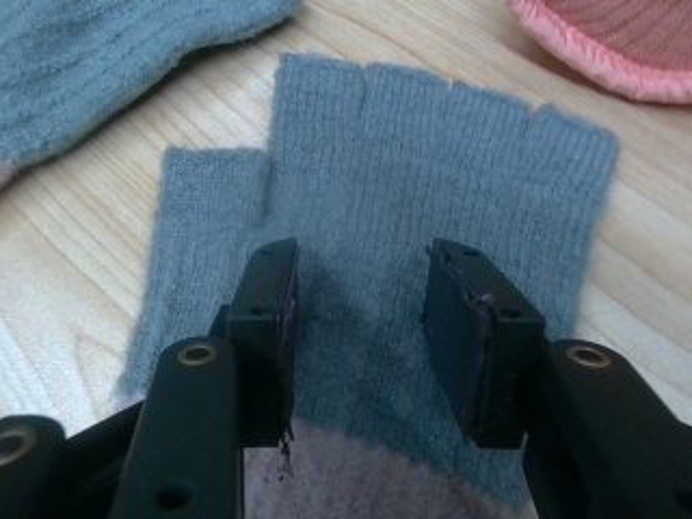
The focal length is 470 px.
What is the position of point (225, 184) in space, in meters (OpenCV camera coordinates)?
(-0.027, -0.017, 0.104)

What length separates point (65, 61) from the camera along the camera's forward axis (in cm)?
13.4

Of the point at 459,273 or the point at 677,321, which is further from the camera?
the point at 677,321

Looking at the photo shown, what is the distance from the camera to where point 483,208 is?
105 millimetres

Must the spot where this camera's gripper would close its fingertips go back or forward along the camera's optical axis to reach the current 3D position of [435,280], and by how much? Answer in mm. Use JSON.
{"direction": "back", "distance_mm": 23}

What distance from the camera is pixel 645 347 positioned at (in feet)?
0.381

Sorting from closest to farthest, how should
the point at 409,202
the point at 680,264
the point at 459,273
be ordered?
the point at 459,273 < the point at 409,202 < the point at 680,264

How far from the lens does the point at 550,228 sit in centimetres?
10.4

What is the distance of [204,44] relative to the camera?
139mm

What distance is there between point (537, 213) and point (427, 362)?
0.041 m

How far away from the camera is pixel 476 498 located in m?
0.090

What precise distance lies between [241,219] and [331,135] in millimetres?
31

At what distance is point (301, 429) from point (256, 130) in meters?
0.087

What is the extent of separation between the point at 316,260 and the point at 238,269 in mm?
17

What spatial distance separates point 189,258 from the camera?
9.9cm

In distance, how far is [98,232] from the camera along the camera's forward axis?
12.6cm

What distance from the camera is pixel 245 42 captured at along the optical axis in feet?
0.498

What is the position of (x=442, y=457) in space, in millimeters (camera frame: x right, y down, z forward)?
(18, 37, 90)

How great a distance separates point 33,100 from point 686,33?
17.7 cm

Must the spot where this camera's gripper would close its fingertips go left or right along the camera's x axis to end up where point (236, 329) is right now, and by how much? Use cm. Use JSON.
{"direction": "left", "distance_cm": 1.8}

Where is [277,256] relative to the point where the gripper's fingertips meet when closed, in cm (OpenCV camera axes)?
(-1.5, -0.7, -2.5)

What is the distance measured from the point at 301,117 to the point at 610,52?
3.55 inches

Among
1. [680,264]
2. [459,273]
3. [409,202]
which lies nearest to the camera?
[459,273]

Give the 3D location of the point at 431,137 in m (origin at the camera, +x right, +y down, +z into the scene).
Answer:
(0.020, -0.029, 0.112)

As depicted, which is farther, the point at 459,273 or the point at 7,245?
the point at 7,245

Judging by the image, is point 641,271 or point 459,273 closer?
point 459,273

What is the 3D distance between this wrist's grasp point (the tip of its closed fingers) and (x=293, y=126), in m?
0.042
